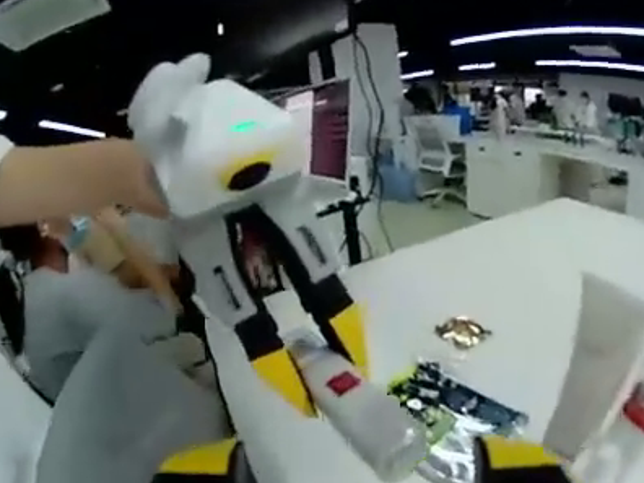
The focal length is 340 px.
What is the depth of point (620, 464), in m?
0.14
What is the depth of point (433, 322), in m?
0.48
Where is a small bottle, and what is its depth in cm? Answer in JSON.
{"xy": [378, 428], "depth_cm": 14.1}
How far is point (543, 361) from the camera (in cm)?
37.8
